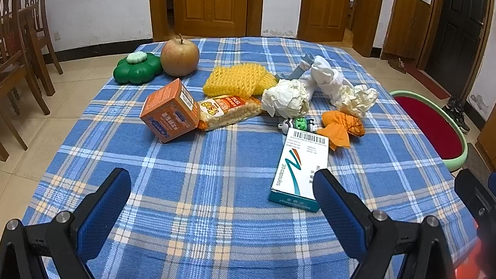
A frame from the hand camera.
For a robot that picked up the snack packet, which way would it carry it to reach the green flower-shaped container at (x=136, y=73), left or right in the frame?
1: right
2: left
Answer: 2
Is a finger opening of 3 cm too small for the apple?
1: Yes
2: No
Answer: 1
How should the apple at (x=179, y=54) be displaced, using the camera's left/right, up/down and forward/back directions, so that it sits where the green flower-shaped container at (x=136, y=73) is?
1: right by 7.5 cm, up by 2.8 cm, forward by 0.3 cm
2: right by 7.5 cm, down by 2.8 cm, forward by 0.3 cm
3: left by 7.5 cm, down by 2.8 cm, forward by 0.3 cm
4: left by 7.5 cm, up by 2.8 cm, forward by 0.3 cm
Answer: 3
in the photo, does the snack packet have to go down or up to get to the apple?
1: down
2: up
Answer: 2
